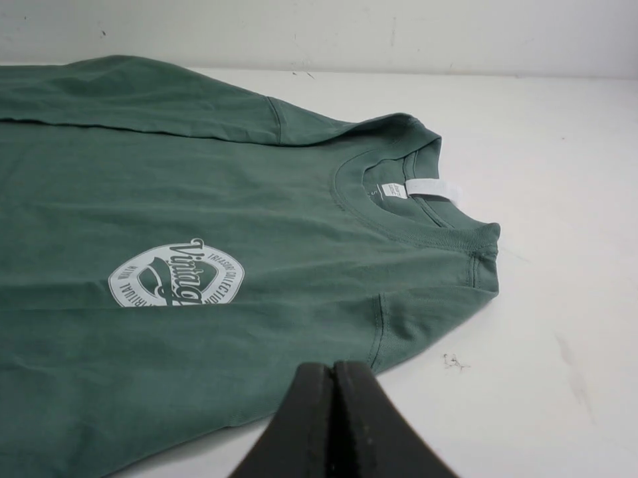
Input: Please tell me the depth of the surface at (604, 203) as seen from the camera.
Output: The distance from the camera to the surface at (604, 203) comes out to 19.2 inches.
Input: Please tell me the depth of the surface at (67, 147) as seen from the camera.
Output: The distance from the camera to the surface at (67, 147) comes out to 19.2 inches.
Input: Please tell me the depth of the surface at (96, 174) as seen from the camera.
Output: The distance from the camera to the surface at (96, 174) comes out to 17.8 inches.
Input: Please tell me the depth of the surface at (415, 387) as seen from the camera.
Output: The distance from the camera to the surface at (415, 387) comes out to 12.2 inches.
